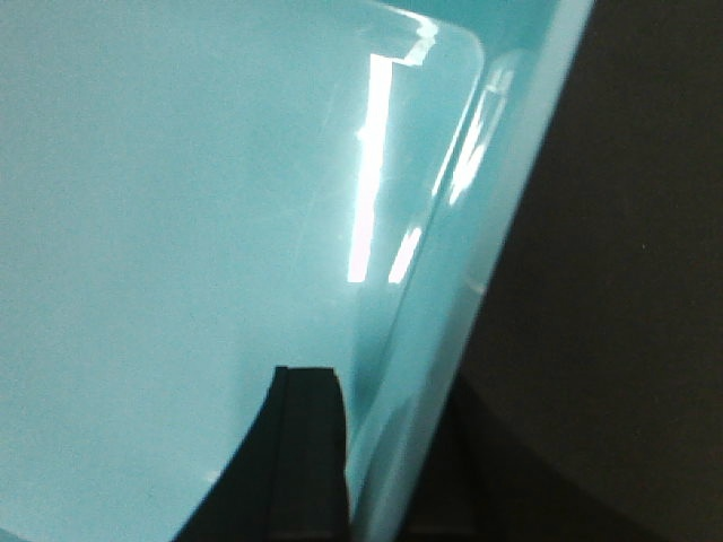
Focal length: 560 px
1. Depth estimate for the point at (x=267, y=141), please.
around 16.7 cm
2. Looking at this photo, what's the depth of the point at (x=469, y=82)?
around 16.1 cm
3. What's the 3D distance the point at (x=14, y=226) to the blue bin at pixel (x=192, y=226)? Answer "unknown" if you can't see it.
around 5.7 cm
